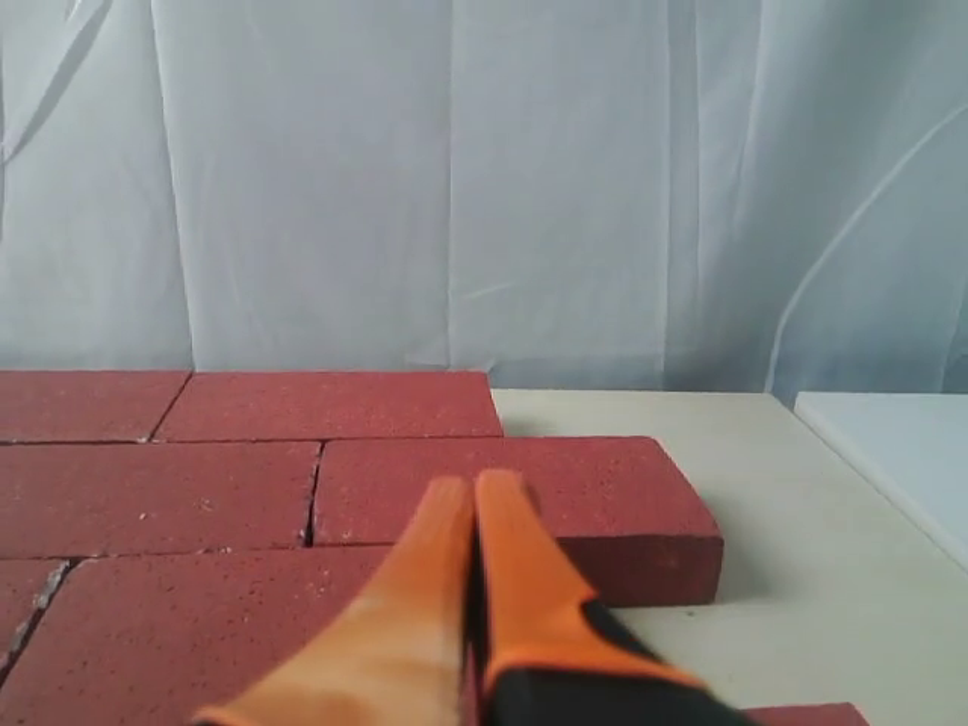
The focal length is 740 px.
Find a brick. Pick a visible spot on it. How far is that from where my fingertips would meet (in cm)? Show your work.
Where the fingertips would meet: pixel (478, 530), depth ≈ 12.0 cm
Brick: pixel (223, 407), depth ≈ 54.1 cm
Forward = object depth - fingertip depth = 54.1 - 12.0 = 42.1 cm
Right of the fingertips ≈ -18.7 cm
Down from the fingertips ≈ 2.3 cm
Distance = √(forward² + right² + down²) = √(42.1² + (-18.7)² + 2.3²) = 46.1 cm
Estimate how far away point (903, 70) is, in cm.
66.0
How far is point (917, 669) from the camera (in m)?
0.405
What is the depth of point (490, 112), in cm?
65.7
